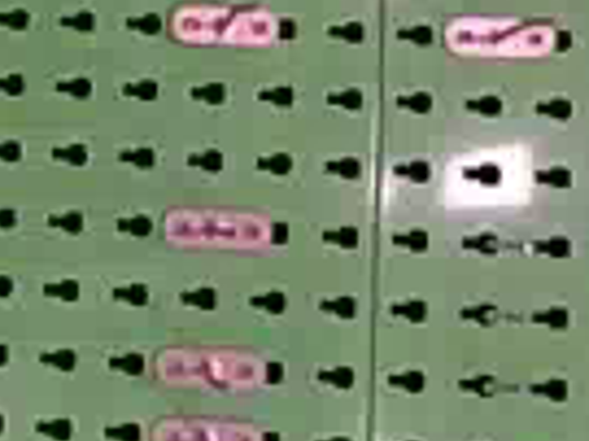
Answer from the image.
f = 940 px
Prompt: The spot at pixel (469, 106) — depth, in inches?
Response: roughly 29.5 inches

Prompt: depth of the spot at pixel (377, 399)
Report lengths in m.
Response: roughly 0.710 metres

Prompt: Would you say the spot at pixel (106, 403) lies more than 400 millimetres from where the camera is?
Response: yes

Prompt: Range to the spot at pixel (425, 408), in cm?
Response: roughly 71.4 centimetres

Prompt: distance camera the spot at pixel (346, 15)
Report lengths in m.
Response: roughly 0.705 metres

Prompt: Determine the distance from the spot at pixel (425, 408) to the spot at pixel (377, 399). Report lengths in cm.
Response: roughly 3.4 centimetres

